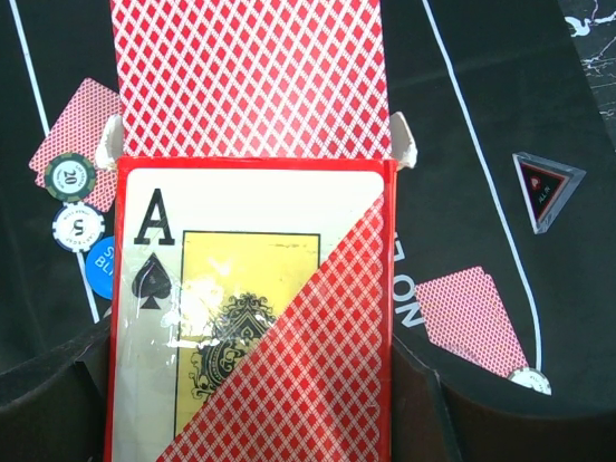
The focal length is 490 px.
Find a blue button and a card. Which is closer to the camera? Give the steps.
Blue button: pixel (99, 265), depth ≈ 37.4 cm
Card: pixel (230, 229), depth ≈ 11.0 cm
Compare the depths: 11.0 < 37.4
Closer: card
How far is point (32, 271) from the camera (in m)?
0.373
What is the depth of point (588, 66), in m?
0.433
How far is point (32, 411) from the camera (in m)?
0.074
